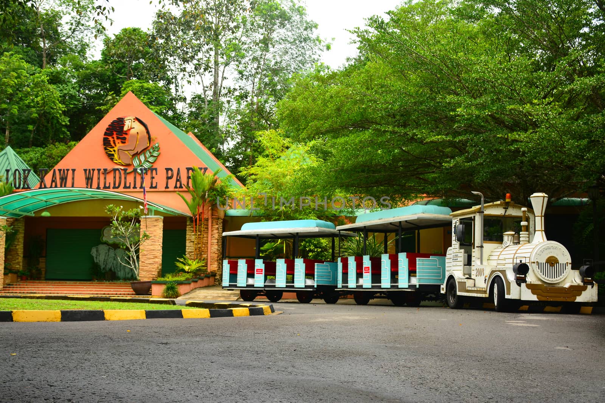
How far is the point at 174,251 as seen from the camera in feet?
89.0

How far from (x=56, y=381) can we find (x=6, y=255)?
2253 centimetres

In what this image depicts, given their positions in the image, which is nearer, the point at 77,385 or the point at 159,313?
the point at 77,385

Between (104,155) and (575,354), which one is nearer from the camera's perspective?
(575,354)

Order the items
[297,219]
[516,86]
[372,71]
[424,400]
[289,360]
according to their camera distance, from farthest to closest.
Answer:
[297,219], [372,71], [516,86], [289,360], [424,400]

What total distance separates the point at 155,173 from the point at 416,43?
13941 mm

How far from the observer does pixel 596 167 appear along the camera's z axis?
1368 centimetres

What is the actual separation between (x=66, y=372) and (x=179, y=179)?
21.4m

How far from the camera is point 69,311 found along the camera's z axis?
1000 centimetres

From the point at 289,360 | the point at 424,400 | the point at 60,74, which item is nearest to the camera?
the point at 424,400

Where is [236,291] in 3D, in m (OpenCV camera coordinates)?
(-2.43, 3.32, 23.38)

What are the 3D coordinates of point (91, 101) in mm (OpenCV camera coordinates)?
(-13623, -6500, 40719)

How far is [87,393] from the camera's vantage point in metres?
4.23

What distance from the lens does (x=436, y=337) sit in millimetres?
7918

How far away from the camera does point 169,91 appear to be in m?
39.9

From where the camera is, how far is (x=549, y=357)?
637 cm

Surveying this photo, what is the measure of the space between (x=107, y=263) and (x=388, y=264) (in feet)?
49.8

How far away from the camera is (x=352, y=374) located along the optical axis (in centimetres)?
518

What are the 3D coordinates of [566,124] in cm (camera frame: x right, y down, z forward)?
(563, -164, 1344)

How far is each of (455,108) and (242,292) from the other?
30.1ft

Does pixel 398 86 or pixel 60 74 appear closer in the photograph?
pixel 398 86

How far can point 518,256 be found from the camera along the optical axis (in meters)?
12.8

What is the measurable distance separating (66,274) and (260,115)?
49.9ft
